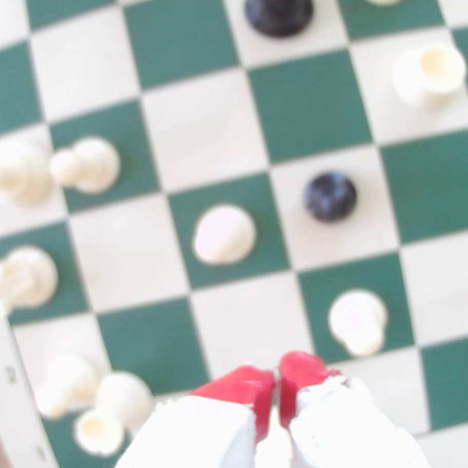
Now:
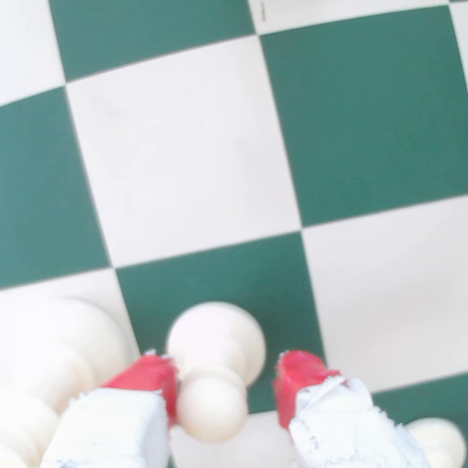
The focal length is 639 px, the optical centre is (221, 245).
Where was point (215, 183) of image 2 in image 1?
[92, 79]
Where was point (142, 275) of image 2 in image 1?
[56, 128]
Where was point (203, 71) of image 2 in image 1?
[89, 26]
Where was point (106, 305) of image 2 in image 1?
[38, 146]
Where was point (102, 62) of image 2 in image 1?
[43, 26]
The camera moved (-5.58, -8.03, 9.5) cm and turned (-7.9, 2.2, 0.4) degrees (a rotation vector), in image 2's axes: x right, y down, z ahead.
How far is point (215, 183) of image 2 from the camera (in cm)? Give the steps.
In image 1: (92, 79)
Lens distortion: too large to triangulate
Depth ≈ 11.8 cm
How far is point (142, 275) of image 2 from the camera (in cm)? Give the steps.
In image 1: (56, 128)
Lens distortion: too large to triangulate
Depth ≈ 12.3 cm
